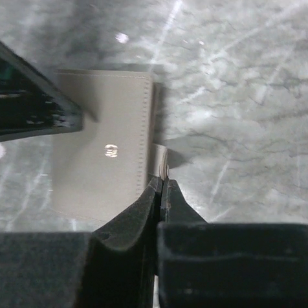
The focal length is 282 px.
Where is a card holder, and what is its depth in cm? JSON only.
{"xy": [104, 127], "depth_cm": 18.8}
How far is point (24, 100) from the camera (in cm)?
15.6
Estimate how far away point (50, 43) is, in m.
0.208
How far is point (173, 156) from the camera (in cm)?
19.4
